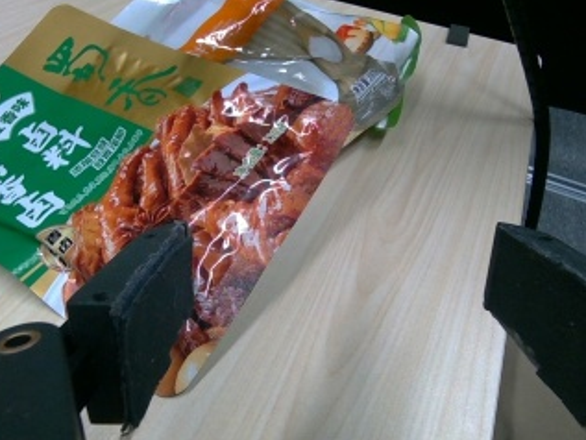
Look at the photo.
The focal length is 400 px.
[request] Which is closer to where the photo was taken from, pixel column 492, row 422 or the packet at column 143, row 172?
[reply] Pixel column 492, row 422.
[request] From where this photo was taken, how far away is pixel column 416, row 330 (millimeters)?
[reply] 187 millimeters from the camera.
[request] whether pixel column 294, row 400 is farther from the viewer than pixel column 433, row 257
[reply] nope
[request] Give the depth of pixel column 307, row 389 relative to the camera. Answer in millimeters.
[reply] Its depth is about 168 millimeters.
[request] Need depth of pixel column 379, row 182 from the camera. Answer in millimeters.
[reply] Roughly 255 millimeters.
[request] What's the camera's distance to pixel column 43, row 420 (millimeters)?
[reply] About 48 millimeters.
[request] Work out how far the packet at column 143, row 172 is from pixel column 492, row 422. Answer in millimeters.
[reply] About 200 millimeters.
